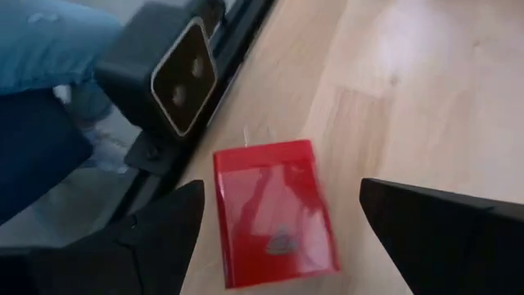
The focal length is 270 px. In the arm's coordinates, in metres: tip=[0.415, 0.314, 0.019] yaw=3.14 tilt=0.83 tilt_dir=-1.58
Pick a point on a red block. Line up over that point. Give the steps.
Red block: at (274, 211)
Spot straight below the gripper: (286, 194)
Offset right in the image ~ -0.005 m
Offset up in the image ~ -0.007 m
Image right, in the arm's axes = (cos(yaw), sin(yaw)) = (cos(3.14), sin(3.14)) = (-1.000, 0.002)
Image up, in the arm's axes = (-sin(yaw), cos(yaw)) = (-0.002, -1.000)
Move = offset right * image right + offset up * image up = -0.005 * (-1.000, 0.002) + (-0.007) * (-0.002, -1.000) = (0.005, 0.007) m
New position = tip + move = (0.415, 0.314) + (0.005, 0.007) = (0.420, 0.321) m
Length of the move = sqrt(0.005**2 + 0.007**2) = 0.009 m
Lined up before moving (within 0.02 m)? 0.009 < 0.02, so yes
